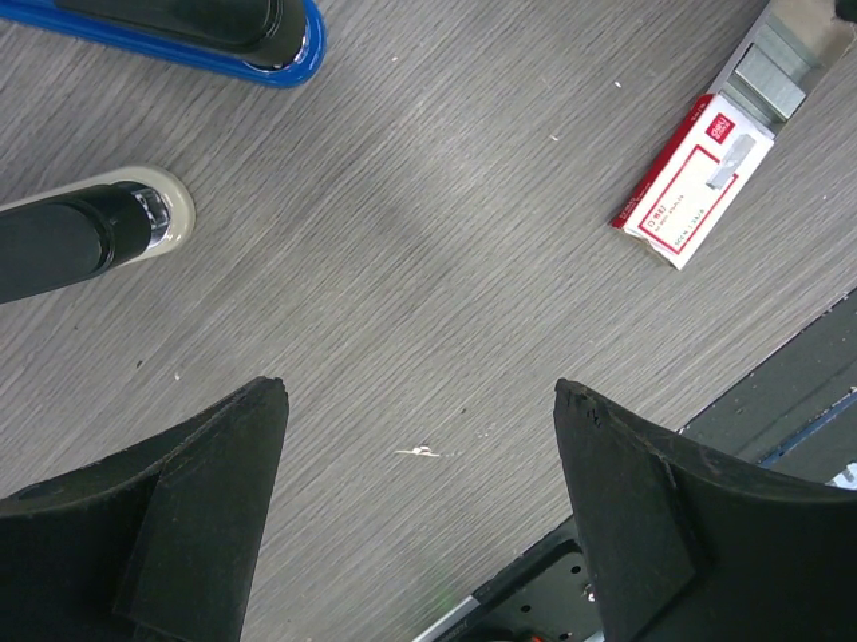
Q: depth of the box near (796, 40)
No need to be exact.
A: About 23 cm.
Q: Which way should I jog the tool to line it up with the box, left or right?
A: Right.
